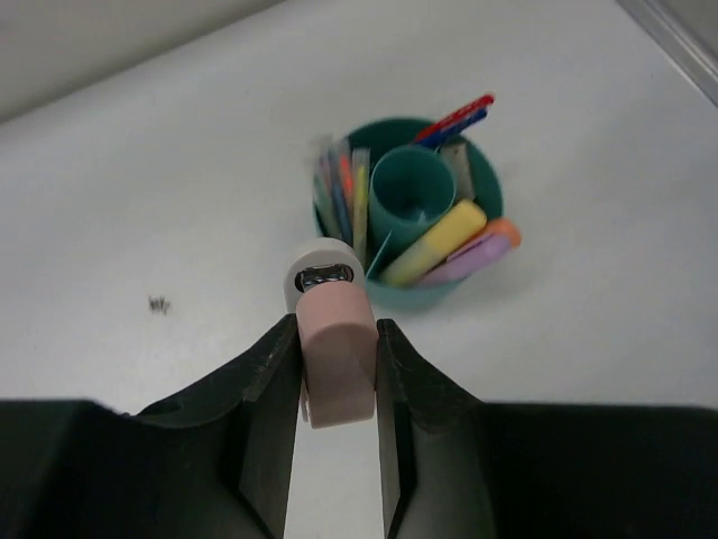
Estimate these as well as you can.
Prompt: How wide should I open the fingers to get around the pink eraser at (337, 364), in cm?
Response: Best guess: 2.1 cm.

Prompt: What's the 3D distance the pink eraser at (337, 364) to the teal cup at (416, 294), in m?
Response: Around 0.218 m, point to point.

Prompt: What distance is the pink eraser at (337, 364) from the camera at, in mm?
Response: It's 121 mm away.

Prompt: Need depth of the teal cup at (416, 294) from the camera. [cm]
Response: About 33.3 cm.

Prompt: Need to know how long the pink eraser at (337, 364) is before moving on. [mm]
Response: around 58 mm

